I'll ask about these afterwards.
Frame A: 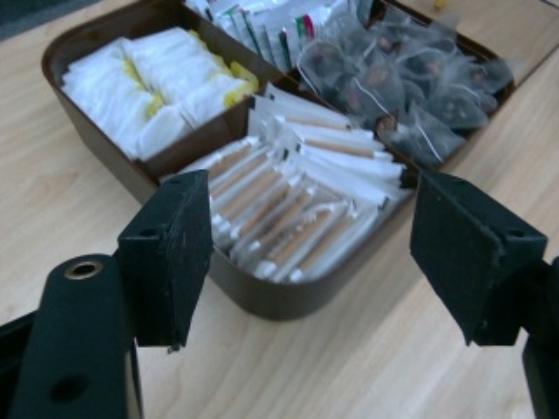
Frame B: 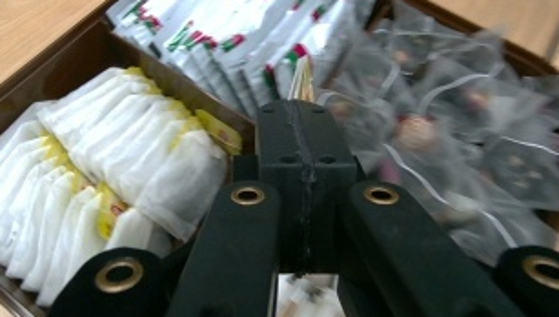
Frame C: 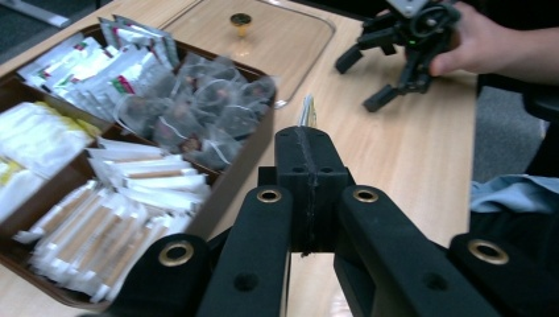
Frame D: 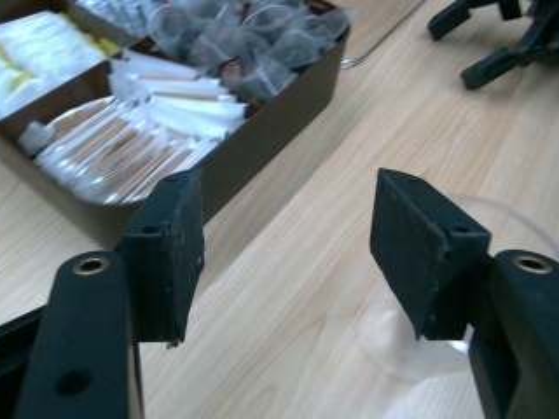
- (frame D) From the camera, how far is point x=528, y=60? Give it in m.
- I'd say 0.331 meters.
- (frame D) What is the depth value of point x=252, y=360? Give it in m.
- Its depth is about 0.210 meters.
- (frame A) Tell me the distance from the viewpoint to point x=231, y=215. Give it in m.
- Point x=231, y=215 sits about 0.205 meters away.
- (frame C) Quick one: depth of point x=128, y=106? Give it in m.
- 0.258 meters, roughly.
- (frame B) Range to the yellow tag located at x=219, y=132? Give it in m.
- I'd say 0.225 meters.
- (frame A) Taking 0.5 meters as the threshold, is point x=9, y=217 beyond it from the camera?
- no
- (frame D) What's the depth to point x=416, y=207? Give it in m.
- I'd say 0.090 meters.
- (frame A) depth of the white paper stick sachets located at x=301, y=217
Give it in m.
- Roughly 0.208 meters.
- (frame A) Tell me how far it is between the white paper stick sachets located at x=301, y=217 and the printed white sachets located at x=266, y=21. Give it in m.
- Close to 0.165 meters.
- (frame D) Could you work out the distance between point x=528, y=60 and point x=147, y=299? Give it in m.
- About 0.378 meters, straight-line.
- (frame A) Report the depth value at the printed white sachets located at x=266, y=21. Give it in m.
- That's 0.284 meters.
